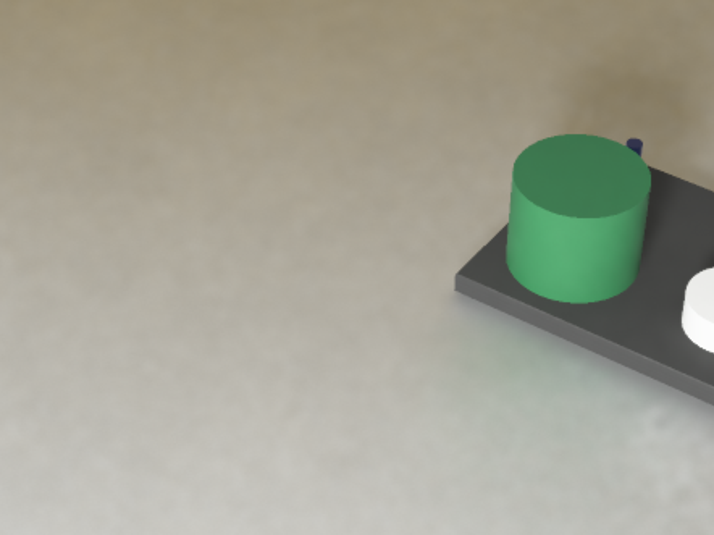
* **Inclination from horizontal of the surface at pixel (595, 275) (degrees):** 90°
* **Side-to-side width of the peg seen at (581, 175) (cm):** 4.9 cm
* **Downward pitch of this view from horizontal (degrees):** 40°
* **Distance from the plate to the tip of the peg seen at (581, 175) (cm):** 3.9 cm
